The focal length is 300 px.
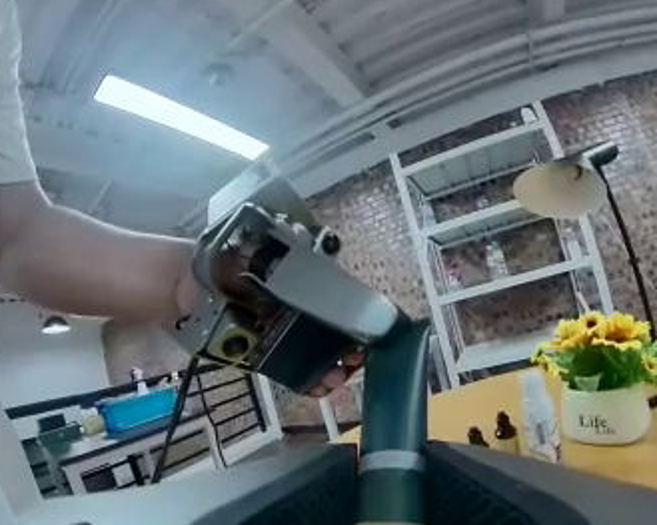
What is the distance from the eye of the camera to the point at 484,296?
2.120m

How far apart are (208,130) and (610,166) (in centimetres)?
289.7

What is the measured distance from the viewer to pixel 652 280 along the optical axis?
1383 millimetres

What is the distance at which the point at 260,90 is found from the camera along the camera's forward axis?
240.7 cm

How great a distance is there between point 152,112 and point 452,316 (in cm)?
244.9

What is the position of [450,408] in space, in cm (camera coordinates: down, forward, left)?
(34.2, 61.0, -27.5)

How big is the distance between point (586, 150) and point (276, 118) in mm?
2785

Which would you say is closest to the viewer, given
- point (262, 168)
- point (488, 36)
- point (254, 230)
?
point (254, 230)

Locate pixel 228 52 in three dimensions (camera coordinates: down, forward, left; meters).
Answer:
(-1.500, 1.983, 0.768)

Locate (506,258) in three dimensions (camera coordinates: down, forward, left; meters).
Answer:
(-0.053, 2.043, -1.349)

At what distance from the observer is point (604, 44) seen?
4.720ft

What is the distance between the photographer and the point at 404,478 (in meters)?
0.091

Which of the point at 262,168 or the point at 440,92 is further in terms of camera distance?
the point at 440,92

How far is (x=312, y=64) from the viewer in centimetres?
188.3

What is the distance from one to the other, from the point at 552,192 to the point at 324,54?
1932mm

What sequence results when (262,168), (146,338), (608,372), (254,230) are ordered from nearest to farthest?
(254,230) < (262,168) < (608,372) < (146,338)

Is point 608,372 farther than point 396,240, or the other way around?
point 396,240

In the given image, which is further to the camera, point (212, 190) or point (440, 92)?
point (212, 190)

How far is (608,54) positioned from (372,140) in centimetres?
227.7

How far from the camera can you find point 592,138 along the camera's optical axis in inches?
67.15

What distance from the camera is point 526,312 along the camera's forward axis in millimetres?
1920

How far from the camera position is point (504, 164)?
6.435 ft

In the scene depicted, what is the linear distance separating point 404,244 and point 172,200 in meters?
2.746
